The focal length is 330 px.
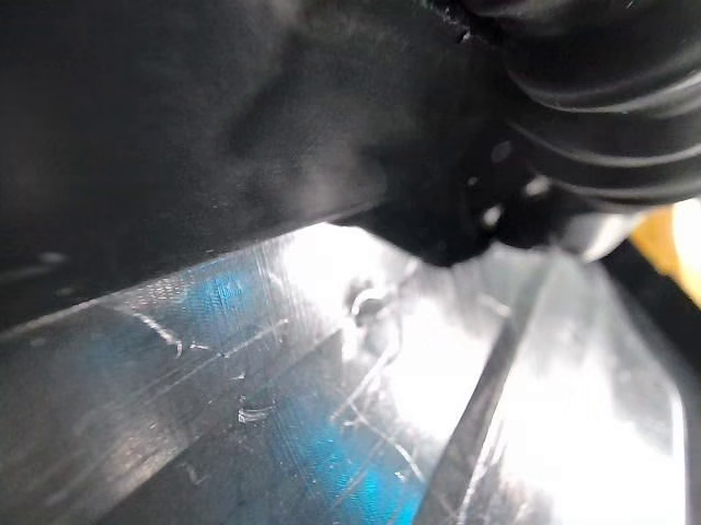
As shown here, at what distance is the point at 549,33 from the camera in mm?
78

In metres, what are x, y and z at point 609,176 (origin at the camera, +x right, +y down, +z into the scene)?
(0.071, -0.027, 0.095)

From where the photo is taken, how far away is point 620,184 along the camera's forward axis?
0.10 metres

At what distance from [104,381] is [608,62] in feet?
0.53

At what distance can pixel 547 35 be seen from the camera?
0.257 ft

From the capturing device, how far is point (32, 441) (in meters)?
0.10

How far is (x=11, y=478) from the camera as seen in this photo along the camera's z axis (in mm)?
77

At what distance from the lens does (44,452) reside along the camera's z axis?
10.7cm

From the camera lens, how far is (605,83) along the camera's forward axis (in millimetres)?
76

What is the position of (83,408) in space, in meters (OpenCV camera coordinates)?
(-0.083, 0.041, 0.100)

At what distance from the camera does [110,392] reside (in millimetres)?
98

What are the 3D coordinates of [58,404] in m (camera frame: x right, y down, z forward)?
(-0.095, 0.041, 0.104)

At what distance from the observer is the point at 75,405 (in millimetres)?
103

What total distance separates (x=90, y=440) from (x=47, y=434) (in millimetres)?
16

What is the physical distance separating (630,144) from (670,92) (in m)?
0.01
